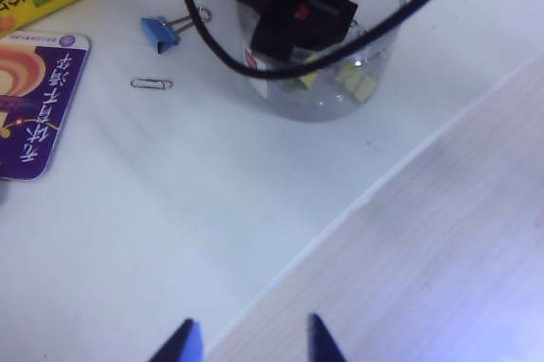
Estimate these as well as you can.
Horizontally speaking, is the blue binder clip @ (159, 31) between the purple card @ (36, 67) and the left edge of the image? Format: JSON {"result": "no"}
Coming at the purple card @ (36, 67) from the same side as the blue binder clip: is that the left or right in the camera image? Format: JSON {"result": "right"}
